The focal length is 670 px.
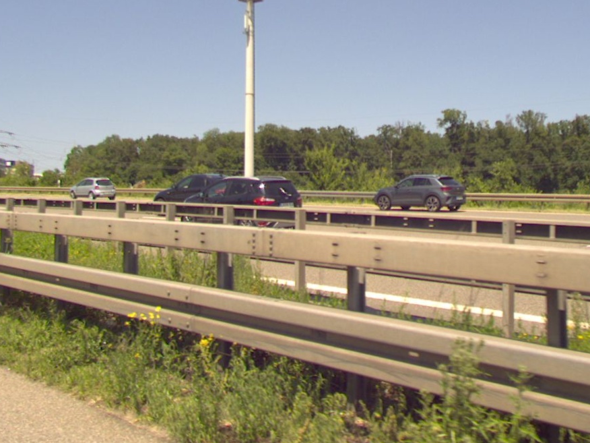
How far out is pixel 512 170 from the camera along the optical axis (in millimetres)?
33998

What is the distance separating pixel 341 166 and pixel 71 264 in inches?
1365

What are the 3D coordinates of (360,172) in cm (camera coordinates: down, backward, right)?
(-304, -4236, 426)

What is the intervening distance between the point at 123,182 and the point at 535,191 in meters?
26.7

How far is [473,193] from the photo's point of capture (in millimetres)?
26175

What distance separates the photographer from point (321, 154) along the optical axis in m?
43.7

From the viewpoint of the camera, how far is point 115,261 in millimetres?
9913

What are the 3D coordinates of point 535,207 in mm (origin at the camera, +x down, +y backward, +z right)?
(-602, -28127, 10348)

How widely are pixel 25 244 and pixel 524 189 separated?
90.8ft

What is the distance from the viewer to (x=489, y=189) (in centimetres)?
2597

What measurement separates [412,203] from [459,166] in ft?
28.7

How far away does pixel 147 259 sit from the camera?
369 inches

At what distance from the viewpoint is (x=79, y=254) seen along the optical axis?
10400 millimetres

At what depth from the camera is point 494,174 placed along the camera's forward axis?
34127 millimetres

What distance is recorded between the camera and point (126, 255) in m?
9.18

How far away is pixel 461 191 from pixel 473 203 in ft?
2.66

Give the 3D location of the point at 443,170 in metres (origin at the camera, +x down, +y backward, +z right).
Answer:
(-2.74, -36.19, 8.17)
